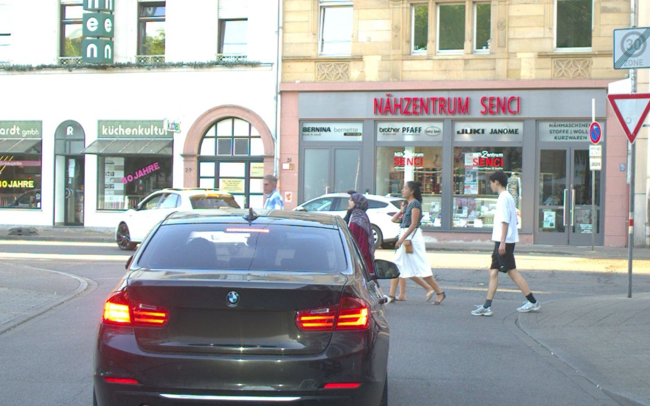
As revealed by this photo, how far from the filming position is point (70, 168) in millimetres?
49071

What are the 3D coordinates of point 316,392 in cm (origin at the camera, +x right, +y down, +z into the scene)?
(-5, 104, 843)

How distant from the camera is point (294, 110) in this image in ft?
150

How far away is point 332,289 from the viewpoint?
866 centimetres

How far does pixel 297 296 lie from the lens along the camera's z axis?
8.53 m

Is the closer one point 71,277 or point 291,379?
point 291,379

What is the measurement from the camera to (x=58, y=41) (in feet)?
161

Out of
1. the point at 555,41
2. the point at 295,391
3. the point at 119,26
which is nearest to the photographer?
the point at 295,391

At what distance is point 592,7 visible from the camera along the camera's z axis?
160 feet

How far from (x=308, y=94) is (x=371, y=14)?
304 cm

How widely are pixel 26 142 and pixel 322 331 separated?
41.5m

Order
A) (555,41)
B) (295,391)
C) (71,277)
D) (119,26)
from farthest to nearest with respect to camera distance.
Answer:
(119,26), (555,41), (71,277), (295,391)

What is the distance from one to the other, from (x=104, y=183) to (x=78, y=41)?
472 centimetres

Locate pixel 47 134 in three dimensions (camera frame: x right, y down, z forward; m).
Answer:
(-8.94, -2.20, 49.37)

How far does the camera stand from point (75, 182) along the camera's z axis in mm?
49449

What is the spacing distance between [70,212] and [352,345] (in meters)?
41.4

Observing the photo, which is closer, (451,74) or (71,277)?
(71,277)

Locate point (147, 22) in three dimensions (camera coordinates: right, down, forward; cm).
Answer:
(-555, -561, 4794)

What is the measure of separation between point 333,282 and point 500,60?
3523 centimetres

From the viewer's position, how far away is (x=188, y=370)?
8.48 meters

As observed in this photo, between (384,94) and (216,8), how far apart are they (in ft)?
20.3

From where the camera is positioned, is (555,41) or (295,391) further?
(555,41)

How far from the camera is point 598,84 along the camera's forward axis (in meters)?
42.2
